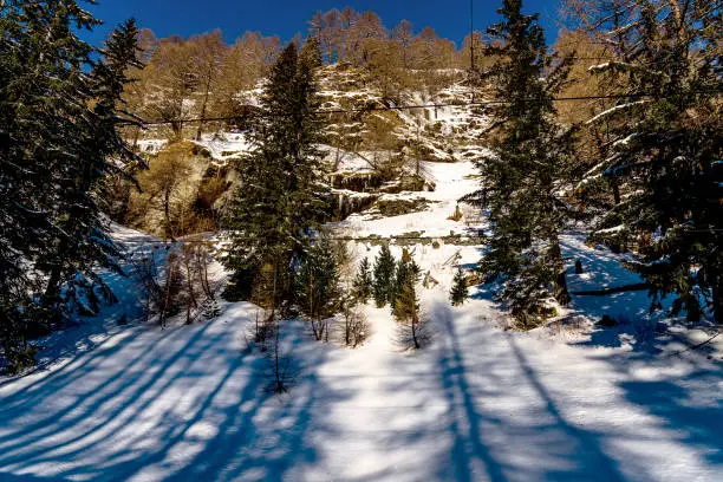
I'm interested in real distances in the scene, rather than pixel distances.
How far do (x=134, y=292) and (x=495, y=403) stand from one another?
1765cm

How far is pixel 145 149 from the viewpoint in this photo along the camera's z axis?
31.3 m

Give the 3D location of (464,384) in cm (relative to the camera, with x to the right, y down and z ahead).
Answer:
(296, 411, 939)

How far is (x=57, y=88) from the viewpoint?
10.1 m

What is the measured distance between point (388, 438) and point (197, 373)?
715 centimetres

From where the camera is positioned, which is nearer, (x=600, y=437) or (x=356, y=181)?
(x=600, y=437)

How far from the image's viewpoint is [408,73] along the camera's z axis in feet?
178

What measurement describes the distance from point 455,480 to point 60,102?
14.8 metres

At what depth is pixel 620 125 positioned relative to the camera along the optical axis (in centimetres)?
873

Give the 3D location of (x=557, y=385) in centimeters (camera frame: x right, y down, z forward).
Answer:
(485, 359, 814)

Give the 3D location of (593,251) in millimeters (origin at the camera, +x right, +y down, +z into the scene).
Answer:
(12612, 546, 17812)

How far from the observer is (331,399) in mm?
9477

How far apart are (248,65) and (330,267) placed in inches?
2033

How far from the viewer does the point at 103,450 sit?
6.71m

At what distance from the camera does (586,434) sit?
5.70 m

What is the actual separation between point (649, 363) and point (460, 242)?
1353cm

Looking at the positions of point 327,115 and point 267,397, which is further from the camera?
point 327,115

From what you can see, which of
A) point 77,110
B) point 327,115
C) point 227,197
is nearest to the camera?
point 77,110

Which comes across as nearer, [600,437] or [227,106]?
[600,437]

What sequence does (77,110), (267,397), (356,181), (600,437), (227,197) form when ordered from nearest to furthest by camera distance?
(600,437)
(267,397)
(77,110)
(227,197)
(356,181)

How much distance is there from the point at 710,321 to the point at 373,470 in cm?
956

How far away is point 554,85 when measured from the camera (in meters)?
12.5

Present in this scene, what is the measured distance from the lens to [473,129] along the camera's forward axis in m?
51.0
